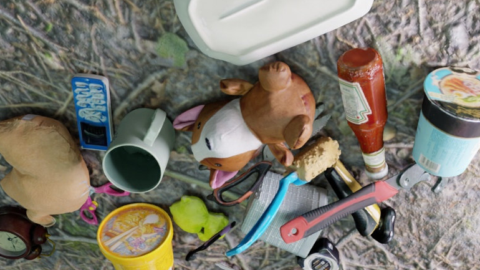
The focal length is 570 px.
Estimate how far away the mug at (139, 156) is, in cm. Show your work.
Edges: (158, 108), (124, 190)
Physical size parallel to the image plane: about 12.5 cm
Apparent size = sqrt((158 - 124)^2 + (190 - 108)^2) = 89 px
Distance = focal length * physical size / apparent size = 570 * 12.5 / 89 = 80.1 cm
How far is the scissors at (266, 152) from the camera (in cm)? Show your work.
Edges: (219, 205), (327, 113)
Physical size parallel to the image plane: about 20.9 cm
Apparent size = sqrt((327 - 219)^2 + (205 - 113)^2) = 142 px
Distance = focal length * physical size / apparent size = 570 * 20.9 / 142 = 83.9 cm
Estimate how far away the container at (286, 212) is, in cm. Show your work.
Edges: (247, 207), (321, 231)
Physical size parallel to the image plane: about 12.2 cm
Apparent size = sqrt((321 - 247)^2 + (231 - 207)^2) = 78 px
Distance = focal length * physical size / apparent size = 570 * 12.2 / 78 = 89.2 cm
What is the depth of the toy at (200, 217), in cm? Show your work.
Edges: (174, 202), (217, 232)
Physical size parallel to the image plane: about 8.8 cm
Apparent size = sqrt((217 - 174)^2 + (232 - 202)^2) = 52 px
Distance = focal length * physical size / apparent size = 570 * 8.8 / 52 = 96.5 cm
